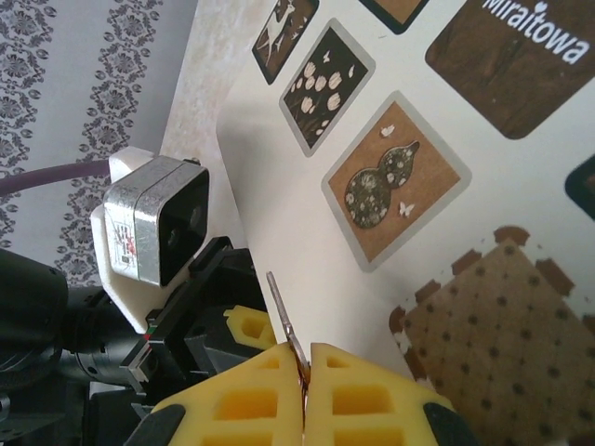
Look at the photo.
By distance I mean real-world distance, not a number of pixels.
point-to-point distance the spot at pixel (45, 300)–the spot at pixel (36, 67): 515 millimeters.
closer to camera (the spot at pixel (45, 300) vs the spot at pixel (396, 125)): The spot at pixel (396, 125).
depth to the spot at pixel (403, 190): 95 millimeters.
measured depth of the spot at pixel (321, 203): 125 millimeters.
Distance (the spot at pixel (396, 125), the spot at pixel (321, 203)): 36 millimeters.
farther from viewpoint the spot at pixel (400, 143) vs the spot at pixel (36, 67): The spot at pixel (36, 67).
